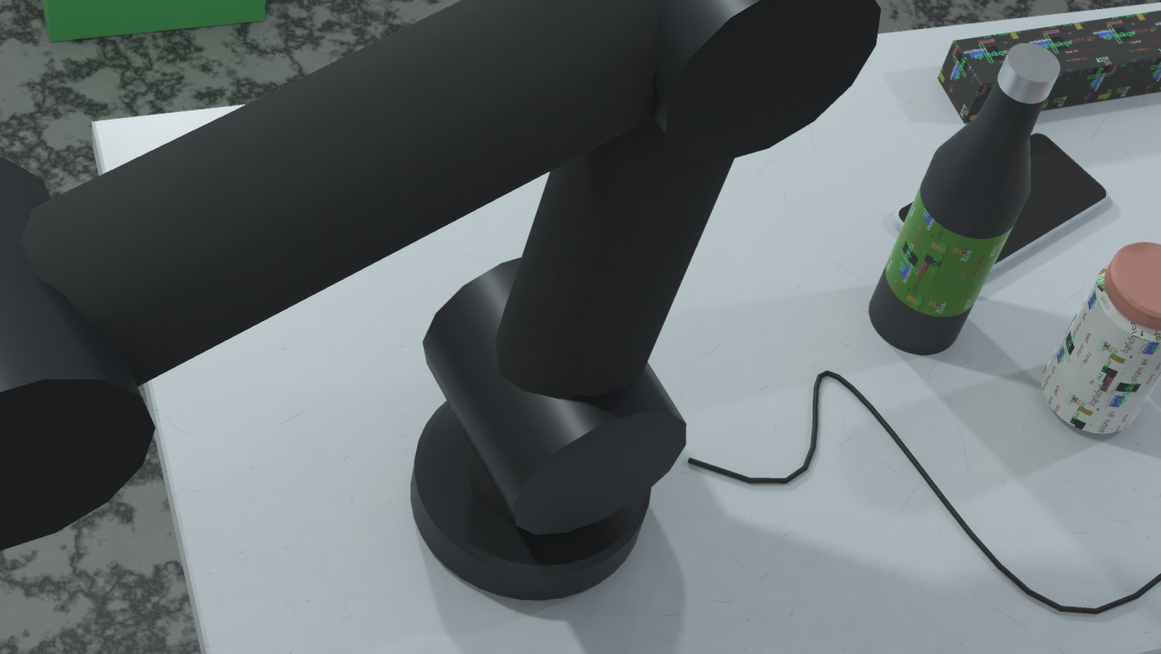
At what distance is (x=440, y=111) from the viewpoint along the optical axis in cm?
76.8

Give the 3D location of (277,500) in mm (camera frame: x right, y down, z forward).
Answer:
(-171, 98, 1120)

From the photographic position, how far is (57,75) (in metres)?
2.545

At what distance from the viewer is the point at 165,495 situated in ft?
7.201

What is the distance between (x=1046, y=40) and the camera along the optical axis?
139.9 centimetres

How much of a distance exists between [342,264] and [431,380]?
1.374 ft

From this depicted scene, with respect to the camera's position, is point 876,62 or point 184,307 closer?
point 184,307

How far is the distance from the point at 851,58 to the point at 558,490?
299 mm

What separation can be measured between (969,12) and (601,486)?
2.004 meters

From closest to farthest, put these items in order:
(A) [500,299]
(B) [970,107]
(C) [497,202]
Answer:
(A) [500,299], (C) [497,202], (B) [970,107]

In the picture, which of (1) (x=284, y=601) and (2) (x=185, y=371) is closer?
(1) (x=284, y=601)

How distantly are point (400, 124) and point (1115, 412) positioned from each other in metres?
0.615

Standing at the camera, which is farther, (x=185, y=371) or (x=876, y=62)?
(x=876, y=62)

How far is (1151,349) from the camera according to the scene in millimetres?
1165

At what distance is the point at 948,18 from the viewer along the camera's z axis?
2.877 metres

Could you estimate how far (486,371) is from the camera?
1.025 meters

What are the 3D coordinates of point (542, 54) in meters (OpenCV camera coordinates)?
(-0.015, -0.107, 0.782)

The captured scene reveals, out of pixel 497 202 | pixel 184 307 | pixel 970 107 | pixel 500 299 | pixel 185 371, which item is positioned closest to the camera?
pixel 184 307

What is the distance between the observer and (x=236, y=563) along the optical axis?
109.1 centimetres

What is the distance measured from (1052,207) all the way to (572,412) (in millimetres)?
490

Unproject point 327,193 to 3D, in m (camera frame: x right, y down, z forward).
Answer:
(-0.096, -0.050, 0.753)

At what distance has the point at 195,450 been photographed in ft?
3.712

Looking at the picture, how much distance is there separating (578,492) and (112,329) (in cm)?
36.3
